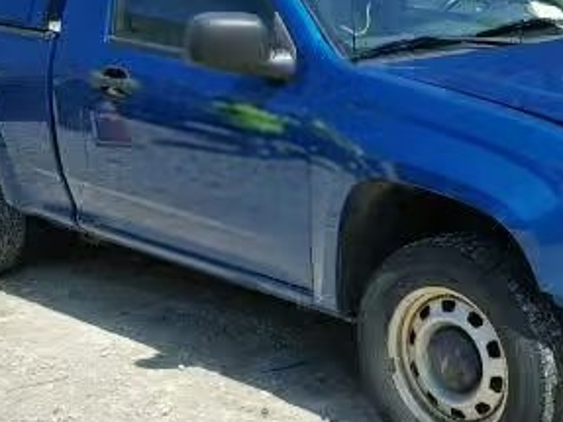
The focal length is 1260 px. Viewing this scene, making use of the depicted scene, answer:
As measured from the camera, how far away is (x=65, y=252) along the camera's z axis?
691 centimetres

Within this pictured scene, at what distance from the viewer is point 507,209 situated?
362 cm

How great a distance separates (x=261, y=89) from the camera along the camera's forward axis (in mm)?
4466

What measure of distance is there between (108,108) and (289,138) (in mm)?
1065

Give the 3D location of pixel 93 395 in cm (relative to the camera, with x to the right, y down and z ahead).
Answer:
(-72, 71, 494)

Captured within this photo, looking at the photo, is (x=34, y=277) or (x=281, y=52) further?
(x=34, y=277)

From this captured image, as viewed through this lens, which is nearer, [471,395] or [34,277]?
[471,395]

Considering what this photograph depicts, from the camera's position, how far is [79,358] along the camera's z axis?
536 centimetres

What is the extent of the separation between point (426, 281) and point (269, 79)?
0.97 metres

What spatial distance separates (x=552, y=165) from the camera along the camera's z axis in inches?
140

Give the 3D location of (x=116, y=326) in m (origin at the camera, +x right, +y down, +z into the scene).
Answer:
(-0.73, 0.51, 5.72)

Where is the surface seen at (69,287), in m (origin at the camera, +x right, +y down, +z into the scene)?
(-1.04, 0.37, 6.34)

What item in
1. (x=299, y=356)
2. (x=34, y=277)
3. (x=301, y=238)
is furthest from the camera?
(x=34, y=277)

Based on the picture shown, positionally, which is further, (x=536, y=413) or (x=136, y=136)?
(x=136, y=136)

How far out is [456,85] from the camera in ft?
13.1

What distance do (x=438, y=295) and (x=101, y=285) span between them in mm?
2735

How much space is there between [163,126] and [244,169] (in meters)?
0.47

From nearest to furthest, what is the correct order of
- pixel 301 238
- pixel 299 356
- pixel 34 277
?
pixel 301 238 < pixel 299 356 < pixel 34 277

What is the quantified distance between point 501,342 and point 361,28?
1299 millimetres

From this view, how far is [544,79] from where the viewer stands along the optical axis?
4023mm

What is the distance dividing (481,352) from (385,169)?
65cm

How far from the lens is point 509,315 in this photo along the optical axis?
146 inches

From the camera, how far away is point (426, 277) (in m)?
3.94
